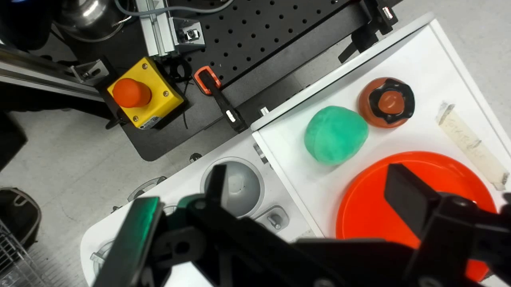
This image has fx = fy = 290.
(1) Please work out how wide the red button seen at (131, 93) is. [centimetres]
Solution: 4.1
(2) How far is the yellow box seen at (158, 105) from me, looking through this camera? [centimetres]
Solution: 41.1
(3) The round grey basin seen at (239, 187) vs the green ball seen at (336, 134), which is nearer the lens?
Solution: green ball
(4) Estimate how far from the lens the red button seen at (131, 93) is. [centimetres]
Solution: 36.7
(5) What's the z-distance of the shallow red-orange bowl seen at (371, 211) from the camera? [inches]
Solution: 13.9
